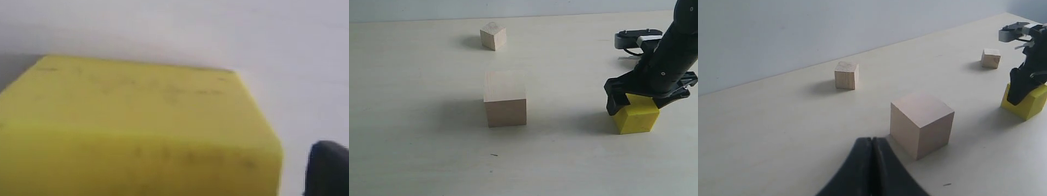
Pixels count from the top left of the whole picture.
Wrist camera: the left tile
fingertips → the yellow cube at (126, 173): 2.5 centimetres
